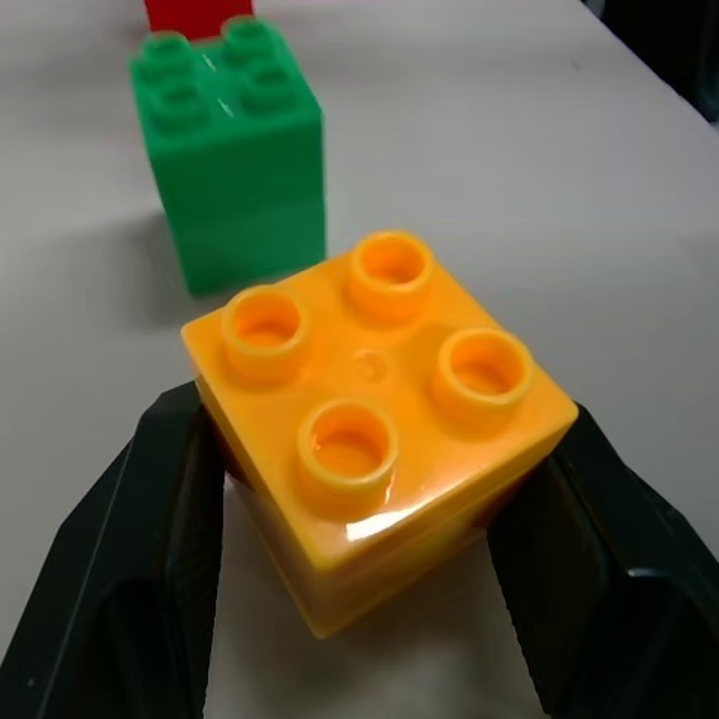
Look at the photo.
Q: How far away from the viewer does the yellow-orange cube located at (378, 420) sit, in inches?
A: 2.6 in
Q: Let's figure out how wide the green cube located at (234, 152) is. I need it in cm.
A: 2.9 cm
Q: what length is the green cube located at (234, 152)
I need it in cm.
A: 4.5 cm
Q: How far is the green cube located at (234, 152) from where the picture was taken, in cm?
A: 10.1 cm
